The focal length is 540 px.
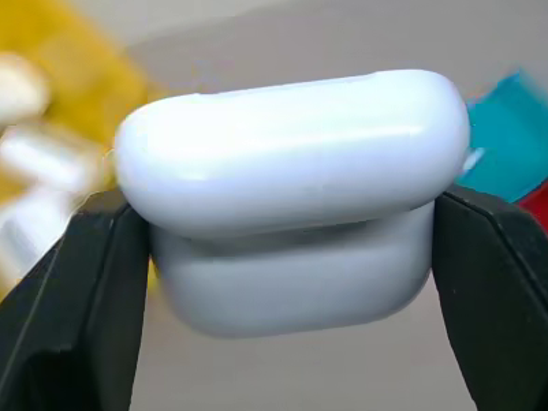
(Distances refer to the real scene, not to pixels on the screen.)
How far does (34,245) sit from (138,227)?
0.138 metres

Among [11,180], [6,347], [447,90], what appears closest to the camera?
[6,347]

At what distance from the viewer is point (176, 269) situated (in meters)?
0.089

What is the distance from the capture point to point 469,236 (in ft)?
0.275

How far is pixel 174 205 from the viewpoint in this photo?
0.074m

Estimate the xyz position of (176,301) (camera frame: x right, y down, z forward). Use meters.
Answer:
(-0.017, 0.017, 0.094)

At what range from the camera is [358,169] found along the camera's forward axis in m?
0.075

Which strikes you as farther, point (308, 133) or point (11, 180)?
point (11, 180)

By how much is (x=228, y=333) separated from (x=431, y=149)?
46 millimetres

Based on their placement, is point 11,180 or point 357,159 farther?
point 11,180

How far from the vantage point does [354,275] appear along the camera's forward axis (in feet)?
0.291

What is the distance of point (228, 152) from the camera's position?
7.3 centimetres

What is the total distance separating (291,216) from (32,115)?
20.5 centimetres

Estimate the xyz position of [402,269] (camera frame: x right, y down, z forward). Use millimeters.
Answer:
(21, 10, 90)

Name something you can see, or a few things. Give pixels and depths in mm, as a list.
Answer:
- white case (286,195): 75 mm

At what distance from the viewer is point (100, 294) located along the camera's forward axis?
6.6 cm

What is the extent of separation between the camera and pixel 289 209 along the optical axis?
0.076 m

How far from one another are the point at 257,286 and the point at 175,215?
2.1cm
